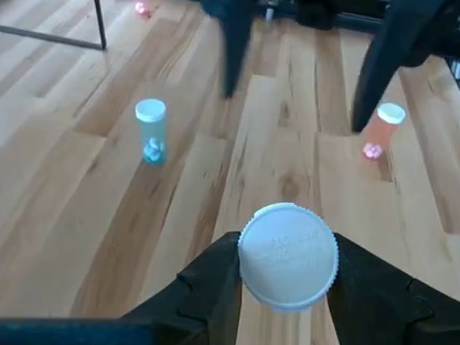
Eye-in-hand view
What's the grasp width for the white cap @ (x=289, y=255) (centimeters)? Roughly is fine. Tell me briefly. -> Somewhere near 3cm.
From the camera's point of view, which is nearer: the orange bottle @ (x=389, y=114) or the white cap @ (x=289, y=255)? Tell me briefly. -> The white cap is the nearer one.
